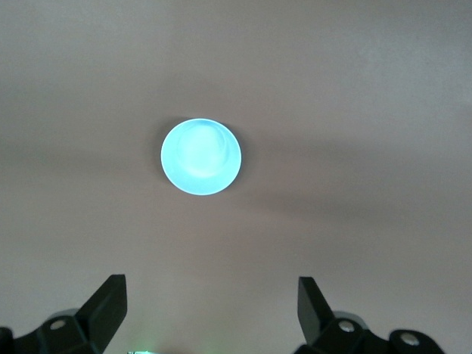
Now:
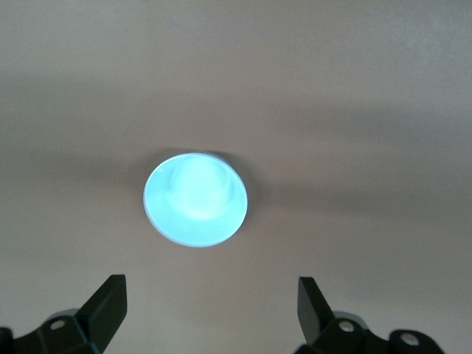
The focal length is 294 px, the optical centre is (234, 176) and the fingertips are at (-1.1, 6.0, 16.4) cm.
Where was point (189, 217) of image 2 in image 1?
[190, 174]
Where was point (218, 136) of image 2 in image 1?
[221, 109]
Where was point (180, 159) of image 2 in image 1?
[190, 124]
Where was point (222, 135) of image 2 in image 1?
[224, 108]
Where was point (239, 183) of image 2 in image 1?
[236, 145]
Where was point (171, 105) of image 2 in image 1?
[186, 83]
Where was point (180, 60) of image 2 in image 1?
[197, 48]
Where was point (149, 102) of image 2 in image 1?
[169, 79]
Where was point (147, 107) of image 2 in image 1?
[167, 83]
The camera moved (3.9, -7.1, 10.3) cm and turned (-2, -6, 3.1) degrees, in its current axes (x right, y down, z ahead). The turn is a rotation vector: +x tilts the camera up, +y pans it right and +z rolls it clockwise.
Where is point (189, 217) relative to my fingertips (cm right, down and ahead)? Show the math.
Same point in image 1: (190, 174)
Lens distortion: small
Corrected for the turn = (190, 174) rotated by (2, 6, -3.1) degrees = (221, 165)
Shift in y = 165 - 217 = -52 px
Pixels from centre = 165 - 176 = -11 px
Depth = (focal length * move down - pixels from centre * move ahead) / shift = (294 * (-7.1) - (-11) * 10.3) / (-52) = (-2087.4 - (-113.3)) / (-52) = -1974.1 / (-52) = 38.0 cm
Right of the camera = (x - centre x) * depth / focal length = (189 - 234) * 38.0 / 294 = -5.8 cm
Down from the camera = (y - centre y) * depth / focal length = (217 - 176) * 38.0 / 294 = 5.3 cm
Offset = (right, down, depth) - fingertips = (-5.8, 5.3, 38.0) - (-1.1, 6.0, 16.4) = (-4.7, -0.7, 21.6) cm
Between the fingers? no
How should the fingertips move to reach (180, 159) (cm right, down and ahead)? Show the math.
Same point in image 1: (190, 124)
Lens distortion: small
Corrected for the turn = (190, 124) rotated by (2, 6, -3.1) degrees = (218, 116)
Shift in y = 116 - 159 = -43 px
Pixels from centre = 116 - 176 = -60 px
Depth = (focal length * move down - pixels from centre * move ahead) / shift = (294 * (-7.1) - (-60) * 10.3) / (-43) = (-2087.4 - (-618)) / (-43) = -1469.4 / (-43) = 34.2 cm
Right of the camera = (x - centre x) * depth / focal length = (180 - 234) * 34.2 / 294 = -6.3 cm
Down from the camera = (y - centre y) * depth / focal length = (159 - 176) * 34.2 / 294 = -2.0 cm
Offset = (right, down, depth) - fingertips = (-6.3, -2.0, 34.2) - (-1.1, 6.0, 16.4) = (-5.2, -8.0, 17.8) cm
Between the fingers? no
